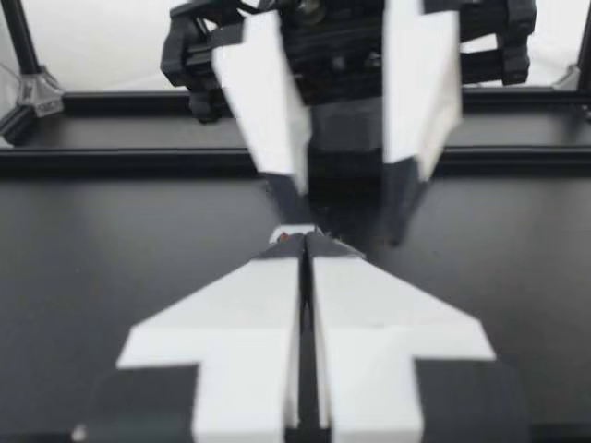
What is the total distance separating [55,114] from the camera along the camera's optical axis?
79.4 centimetres

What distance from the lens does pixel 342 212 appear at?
571 mm

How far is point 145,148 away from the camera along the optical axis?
0.66 metres

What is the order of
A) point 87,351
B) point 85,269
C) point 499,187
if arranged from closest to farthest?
point 87,351 → point 85,269 → point 499,187

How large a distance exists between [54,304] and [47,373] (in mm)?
76

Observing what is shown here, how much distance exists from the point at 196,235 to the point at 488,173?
30.7 cm

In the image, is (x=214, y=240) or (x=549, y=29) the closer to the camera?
(x=214, y=240)

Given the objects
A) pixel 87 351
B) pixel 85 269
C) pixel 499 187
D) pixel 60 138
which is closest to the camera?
pixel 87 351

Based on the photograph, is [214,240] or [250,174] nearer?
[214,240]

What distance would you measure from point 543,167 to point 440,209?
0.14 m

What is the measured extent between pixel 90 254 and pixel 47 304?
6.6 cm

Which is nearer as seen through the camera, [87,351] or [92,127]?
[87,351]

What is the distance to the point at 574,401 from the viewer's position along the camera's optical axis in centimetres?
38.1

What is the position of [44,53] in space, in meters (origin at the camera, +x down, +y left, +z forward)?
(-0.235, 0.383, 0.838)

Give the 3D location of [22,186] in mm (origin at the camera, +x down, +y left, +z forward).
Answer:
(-34, 316, 638)

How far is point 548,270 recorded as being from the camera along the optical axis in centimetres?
48.8

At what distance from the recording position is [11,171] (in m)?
0.67

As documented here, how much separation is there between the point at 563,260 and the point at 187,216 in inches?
13.60

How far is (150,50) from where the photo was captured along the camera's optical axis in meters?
0.86

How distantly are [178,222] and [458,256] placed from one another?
264mm

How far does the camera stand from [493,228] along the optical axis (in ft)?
1.77

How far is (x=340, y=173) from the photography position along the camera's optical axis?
610mm

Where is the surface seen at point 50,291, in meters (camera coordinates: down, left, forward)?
(0.061, 0.220, 0.493)
